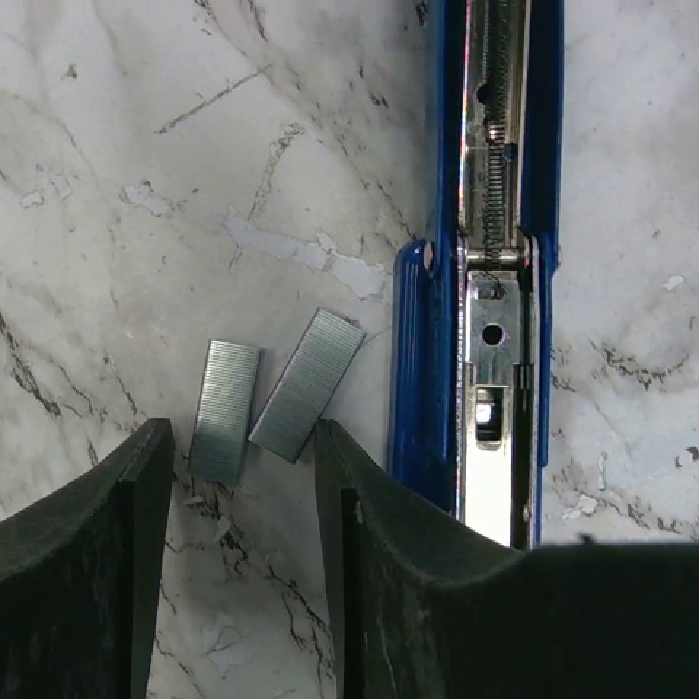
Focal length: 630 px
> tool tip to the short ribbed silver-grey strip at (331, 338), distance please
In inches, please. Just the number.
1.2
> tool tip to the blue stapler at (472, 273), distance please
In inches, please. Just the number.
2.5
